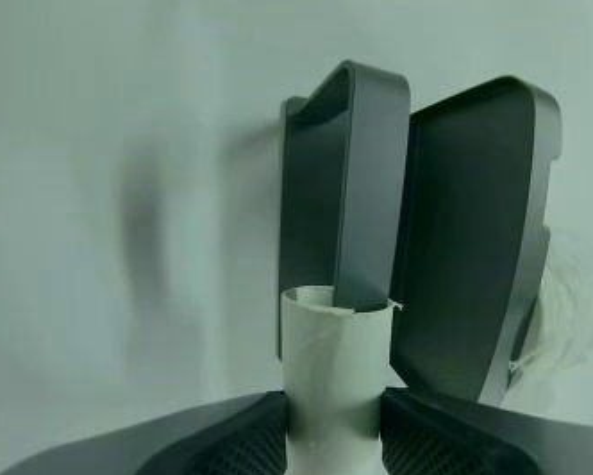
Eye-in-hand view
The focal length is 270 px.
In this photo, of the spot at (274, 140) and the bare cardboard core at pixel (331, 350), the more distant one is the spot at (274, 140).
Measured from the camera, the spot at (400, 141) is 7.6 cm away.
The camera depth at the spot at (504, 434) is 4.1 cm.
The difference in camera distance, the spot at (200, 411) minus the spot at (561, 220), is -14.4 cm.
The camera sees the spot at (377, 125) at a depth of 7.4 cm.
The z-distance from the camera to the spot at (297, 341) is 8.0 cm.
